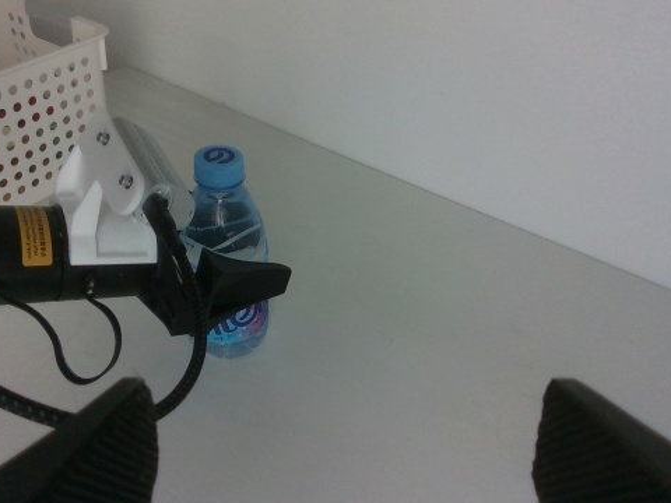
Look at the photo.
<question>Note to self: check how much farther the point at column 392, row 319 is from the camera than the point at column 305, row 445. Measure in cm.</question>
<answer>9.6 centimetres</answer>
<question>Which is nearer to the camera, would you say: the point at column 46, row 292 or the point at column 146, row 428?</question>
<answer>the point at column 146, row 428</answer>
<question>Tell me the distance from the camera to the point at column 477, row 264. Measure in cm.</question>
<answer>58.6 centimetres</answer>
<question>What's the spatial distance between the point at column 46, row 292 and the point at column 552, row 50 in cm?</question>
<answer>42.3 centimetres</answer>
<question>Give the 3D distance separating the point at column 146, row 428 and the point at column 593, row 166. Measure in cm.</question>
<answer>52.8 centimetres</answer>
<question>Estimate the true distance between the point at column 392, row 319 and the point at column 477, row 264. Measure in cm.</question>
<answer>11.3 centimetres</answer>
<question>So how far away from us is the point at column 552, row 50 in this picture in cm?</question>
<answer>52.3 centimetres</answer>
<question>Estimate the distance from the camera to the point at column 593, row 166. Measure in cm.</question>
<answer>55.8 centimetres</answer>
